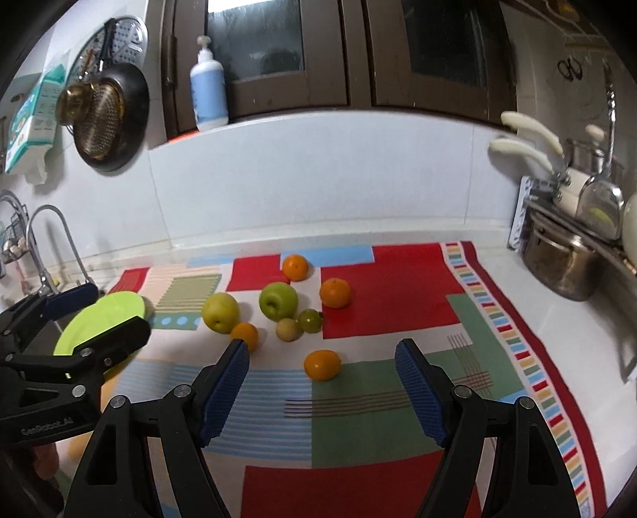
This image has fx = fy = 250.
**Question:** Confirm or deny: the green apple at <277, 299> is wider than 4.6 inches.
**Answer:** no

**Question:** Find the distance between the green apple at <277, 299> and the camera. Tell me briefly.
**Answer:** Measured from the camera, the green apple at <277, 299> is 28.3 centimetres away.

